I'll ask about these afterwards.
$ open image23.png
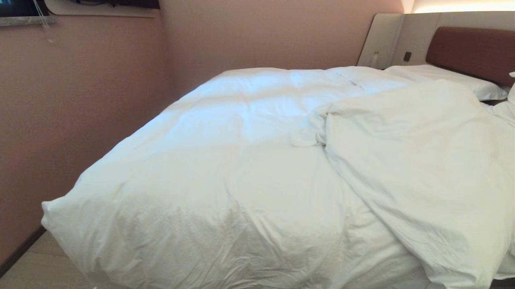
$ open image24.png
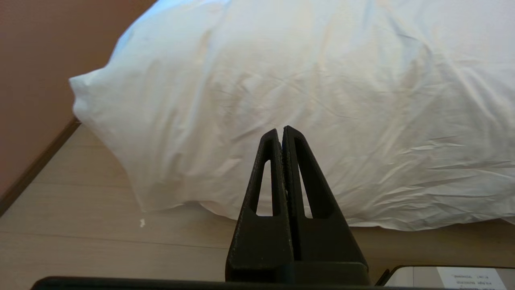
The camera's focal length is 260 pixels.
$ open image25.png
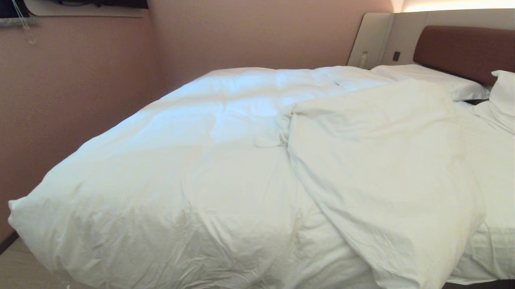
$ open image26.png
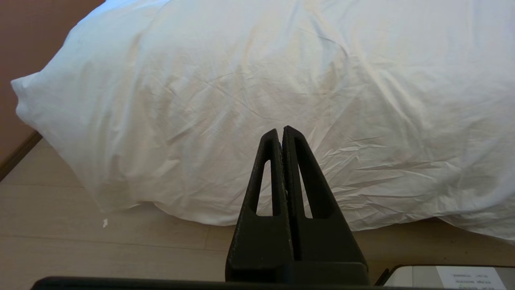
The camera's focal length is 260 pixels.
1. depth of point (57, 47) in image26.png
~127.6 centimeters
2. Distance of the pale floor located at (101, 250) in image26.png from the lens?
~79.5 centimeters
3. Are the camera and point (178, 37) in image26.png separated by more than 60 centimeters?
no
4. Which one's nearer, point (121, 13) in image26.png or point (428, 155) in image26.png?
point (428, 155) in image26.png
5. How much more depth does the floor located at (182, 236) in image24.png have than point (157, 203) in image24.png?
~11.9 centimeters
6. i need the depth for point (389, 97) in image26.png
~40.3 centimeters
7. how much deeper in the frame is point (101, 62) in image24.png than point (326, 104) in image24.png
~95.7 centimeters
